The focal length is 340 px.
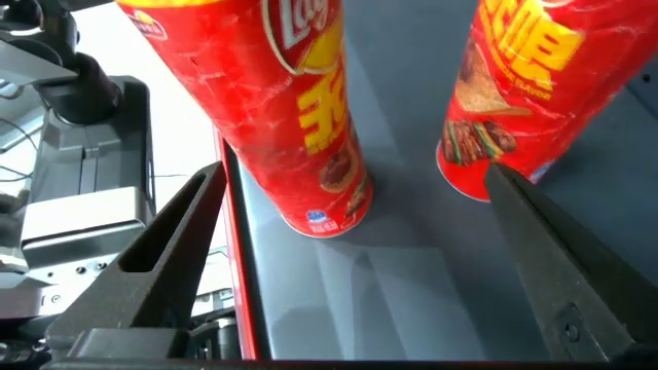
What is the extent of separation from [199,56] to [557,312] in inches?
4.36

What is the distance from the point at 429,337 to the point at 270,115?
162 mm

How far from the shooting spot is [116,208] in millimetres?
432

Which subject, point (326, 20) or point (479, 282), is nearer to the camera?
point (326, 20)

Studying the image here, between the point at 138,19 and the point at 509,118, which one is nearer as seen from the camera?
the point at 138,19

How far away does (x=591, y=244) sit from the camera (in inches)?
3.22

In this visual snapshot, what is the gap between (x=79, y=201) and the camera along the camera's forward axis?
43.4cm

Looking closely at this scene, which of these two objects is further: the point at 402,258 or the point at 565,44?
the point at 402,258

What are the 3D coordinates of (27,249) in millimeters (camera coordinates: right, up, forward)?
(-365, -79, 408)

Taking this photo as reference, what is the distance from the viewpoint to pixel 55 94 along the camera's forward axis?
42.8cm

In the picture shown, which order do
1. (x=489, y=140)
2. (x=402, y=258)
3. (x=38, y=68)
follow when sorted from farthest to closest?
1. (x=38, y=68)
2. (x=402, y=258)
3. (x=489, y=140)

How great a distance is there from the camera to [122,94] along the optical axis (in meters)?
0.516

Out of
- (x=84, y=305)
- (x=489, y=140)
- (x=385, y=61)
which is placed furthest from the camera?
(x=385, y=61)

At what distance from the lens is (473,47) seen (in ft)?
0.508

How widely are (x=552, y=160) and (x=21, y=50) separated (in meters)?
0.500

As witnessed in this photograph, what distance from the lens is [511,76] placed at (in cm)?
13.2

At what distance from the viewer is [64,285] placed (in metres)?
0.407

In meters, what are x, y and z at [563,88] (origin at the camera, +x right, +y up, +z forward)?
(0.086, 0.035, 0.121)

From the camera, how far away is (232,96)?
0.100m

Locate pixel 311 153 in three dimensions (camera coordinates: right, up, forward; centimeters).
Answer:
(-0.6, 1.2, 13.6)

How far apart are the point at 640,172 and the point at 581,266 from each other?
0.689ft

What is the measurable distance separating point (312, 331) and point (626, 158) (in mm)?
239

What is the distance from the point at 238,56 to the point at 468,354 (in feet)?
0.638
